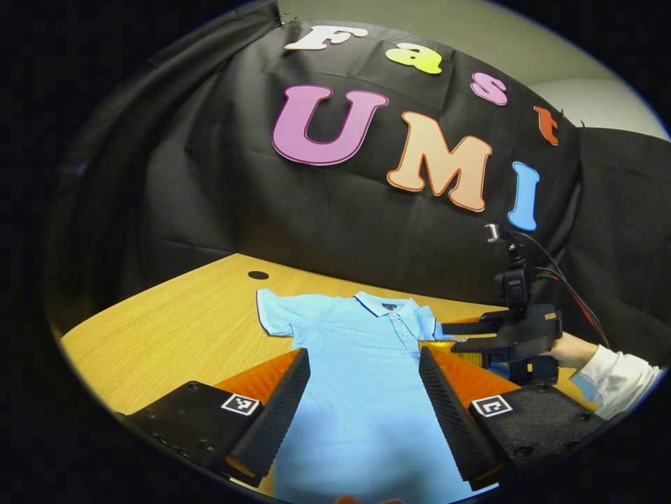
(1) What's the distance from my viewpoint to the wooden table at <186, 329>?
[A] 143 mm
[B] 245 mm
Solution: [B] 245 mm
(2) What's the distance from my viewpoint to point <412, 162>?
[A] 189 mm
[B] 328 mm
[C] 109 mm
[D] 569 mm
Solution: [D] 569 mm
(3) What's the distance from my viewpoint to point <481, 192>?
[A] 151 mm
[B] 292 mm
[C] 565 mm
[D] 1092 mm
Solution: [C] 565 mm
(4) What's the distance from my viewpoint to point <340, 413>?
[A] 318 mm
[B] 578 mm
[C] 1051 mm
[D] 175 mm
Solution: [D] 175 mm
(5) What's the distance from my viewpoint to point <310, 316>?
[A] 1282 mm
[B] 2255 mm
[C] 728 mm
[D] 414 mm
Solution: [D] 414 mm
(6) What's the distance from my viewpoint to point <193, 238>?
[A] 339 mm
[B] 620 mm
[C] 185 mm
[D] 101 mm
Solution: [B] 620 mm
